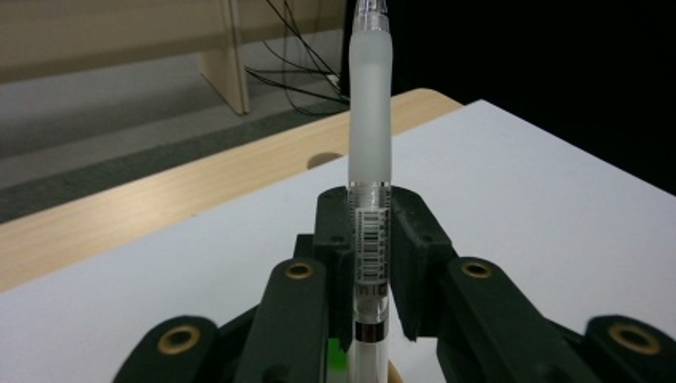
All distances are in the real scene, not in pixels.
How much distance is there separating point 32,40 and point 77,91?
0.795 metres

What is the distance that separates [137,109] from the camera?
1691 millimetres

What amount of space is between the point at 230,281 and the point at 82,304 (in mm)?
95

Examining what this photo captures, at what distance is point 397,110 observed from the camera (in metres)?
0.477

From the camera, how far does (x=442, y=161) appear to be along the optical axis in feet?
1.200

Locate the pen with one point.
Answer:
[370,144]

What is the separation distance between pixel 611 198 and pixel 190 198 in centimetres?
41.0

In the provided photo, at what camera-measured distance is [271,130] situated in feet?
5.339

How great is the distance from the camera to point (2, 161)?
1.352 metres

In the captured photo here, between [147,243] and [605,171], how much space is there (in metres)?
0.449

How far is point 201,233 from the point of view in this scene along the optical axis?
0.904ft

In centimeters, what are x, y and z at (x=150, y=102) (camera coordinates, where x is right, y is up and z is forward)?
(-94.6, 45.0, 173.9)

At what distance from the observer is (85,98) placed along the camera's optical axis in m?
1.741

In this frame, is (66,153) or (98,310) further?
(66,153)

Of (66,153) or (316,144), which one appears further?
(66,153)

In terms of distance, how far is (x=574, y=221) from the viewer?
312 mm

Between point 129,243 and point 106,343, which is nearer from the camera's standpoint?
point 106,343

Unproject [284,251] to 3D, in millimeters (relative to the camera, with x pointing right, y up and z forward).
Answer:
(-41, -46, 268)
